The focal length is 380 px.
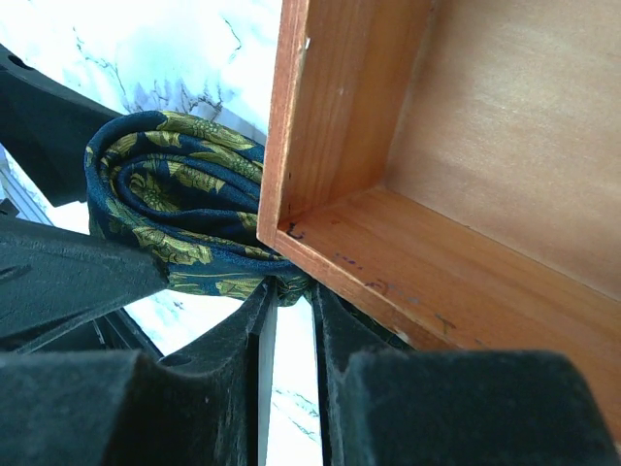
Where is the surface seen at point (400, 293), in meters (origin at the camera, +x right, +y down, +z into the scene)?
(0.017, 0.012, 0.076)

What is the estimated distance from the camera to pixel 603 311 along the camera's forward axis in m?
0.08

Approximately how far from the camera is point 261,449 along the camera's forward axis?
101 mm

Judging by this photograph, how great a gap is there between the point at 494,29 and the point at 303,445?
210mm

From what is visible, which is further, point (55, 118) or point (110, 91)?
point (110, 91)

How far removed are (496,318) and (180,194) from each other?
113 mm

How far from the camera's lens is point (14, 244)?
0.10 meters

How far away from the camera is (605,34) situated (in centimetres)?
7.5

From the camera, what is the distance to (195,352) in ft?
0.25

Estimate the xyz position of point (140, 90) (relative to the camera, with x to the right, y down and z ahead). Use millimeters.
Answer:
(-94, -79, 205)

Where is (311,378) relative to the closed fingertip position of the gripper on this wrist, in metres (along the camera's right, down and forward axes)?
(0.005, 0.049, 0.034)

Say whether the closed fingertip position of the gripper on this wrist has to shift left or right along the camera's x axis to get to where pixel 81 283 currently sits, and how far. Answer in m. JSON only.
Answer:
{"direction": "left", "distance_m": 0.061}

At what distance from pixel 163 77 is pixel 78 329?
0.909 feet

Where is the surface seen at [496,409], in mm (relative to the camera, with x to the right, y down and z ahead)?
(15, 14, 30)

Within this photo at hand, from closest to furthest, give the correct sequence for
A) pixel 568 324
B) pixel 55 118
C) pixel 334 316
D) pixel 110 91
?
pixel 568 324 → pixel 334 316 → pixel 55 118 → pixel 110 91

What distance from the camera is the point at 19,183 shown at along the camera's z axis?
1.501ft

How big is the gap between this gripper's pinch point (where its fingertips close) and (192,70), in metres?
0.11

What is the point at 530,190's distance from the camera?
0.301ft

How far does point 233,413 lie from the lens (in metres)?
0.07

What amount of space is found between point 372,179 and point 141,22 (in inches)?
5.94

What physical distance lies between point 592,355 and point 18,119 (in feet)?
0.70

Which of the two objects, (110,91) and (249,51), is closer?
(249,51)

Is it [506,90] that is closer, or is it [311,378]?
[506,90]

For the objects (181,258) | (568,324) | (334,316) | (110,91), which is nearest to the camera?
(568,324)

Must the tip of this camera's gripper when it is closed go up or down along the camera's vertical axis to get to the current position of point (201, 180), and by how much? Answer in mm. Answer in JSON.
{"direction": "up", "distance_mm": 40}

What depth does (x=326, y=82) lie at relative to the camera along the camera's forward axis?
0.254ft

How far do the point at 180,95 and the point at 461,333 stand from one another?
0.17m
